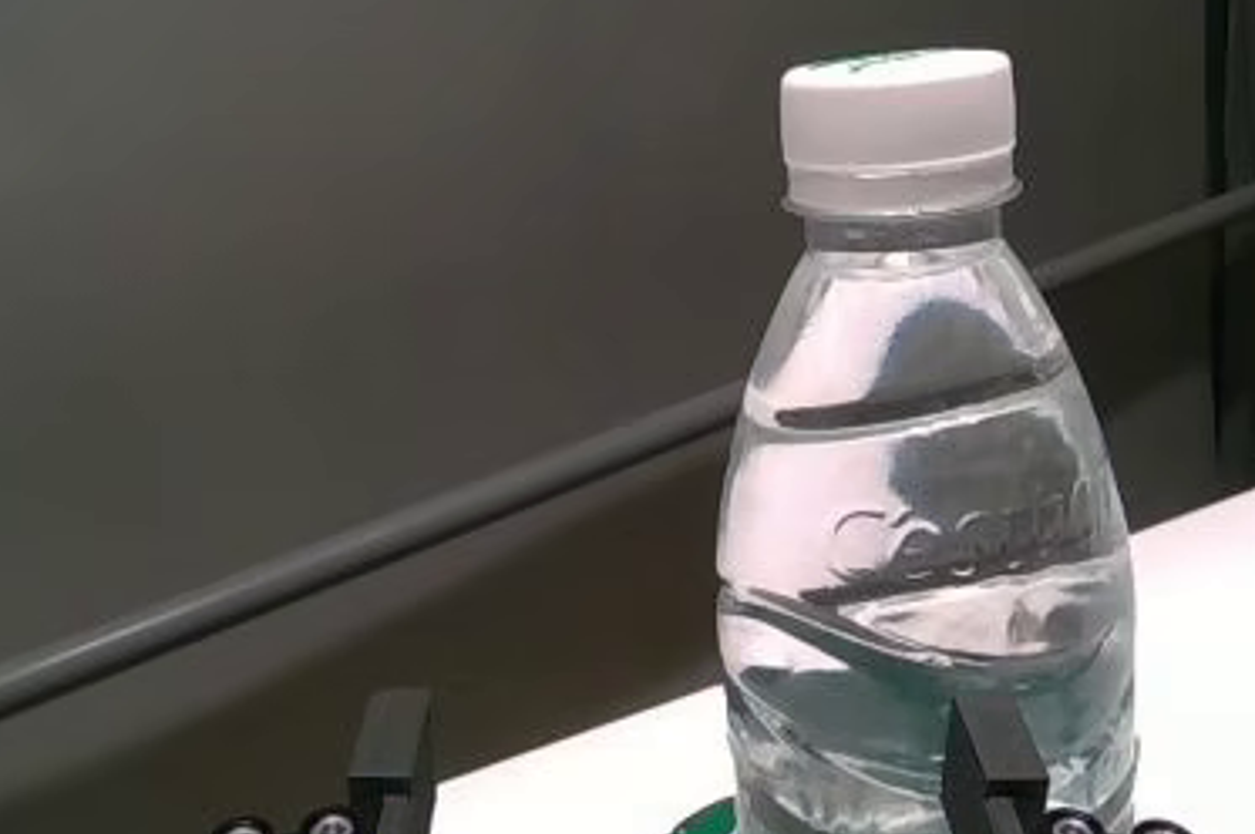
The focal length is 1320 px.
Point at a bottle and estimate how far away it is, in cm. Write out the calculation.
Location: (920, 549)
Edge pixels: (721, 534), (1125, 534)
Apparent span = 1125 − 721 = 404 px
True span ≈ 5.6 cm
Distance = focal length × true span ÷ apparent span = 1320 × 5.6 ÷ 404 = 18.3 cm
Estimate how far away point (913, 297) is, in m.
0.170
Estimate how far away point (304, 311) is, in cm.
82.3
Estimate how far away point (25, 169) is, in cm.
71.6
